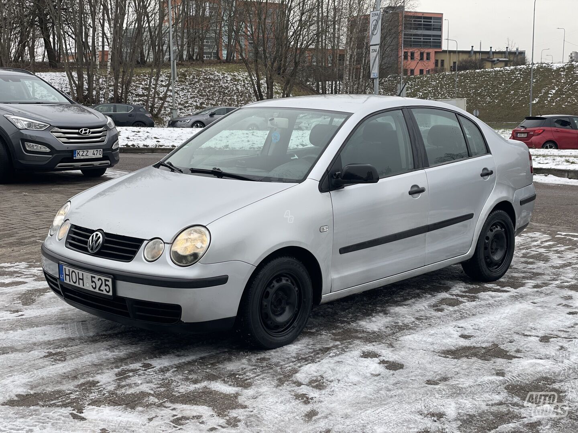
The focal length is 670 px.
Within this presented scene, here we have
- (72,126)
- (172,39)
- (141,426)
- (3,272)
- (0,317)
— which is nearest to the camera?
(141,426)

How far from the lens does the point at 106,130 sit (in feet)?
36.3

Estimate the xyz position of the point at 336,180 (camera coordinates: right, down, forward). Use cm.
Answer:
(31, -24, 437)

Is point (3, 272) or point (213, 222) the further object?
point (3, 272)

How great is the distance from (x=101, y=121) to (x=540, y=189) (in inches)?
317

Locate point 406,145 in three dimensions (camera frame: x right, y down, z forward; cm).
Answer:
(88, -53, 504)

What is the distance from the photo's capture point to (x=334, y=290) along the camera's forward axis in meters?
4.40

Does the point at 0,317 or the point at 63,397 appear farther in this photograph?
the point at 0,317

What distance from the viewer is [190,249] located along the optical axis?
3.71 m

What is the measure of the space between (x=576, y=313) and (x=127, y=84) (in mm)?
31750

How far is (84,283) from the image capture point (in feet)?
12.9

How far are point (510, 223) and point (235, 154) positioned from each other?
103 inches

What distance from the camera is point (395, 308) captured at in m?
5.04

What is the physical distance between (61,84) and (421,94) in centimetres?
4392

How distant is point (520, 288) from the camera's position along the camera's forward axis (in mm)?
5641

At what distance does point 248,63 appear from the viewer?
35750 millimetres

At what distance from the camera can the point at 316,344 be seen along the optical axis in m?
4.22

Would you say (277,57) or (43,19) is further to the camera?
(43,19)

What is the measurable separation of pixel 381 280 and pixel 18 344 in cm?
243

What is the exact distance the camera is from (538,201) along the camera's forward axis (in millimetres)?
10859

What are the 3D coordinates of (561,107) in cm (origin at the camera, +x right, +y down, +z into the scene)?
(2403, -963, 5900)

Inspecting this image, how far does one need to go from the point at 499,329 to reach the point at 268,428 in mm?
2143

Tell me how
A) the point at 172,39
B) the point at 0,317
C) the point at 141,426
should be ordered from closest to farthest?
the point at 141,426
the point at 0,317
the point at 172,39
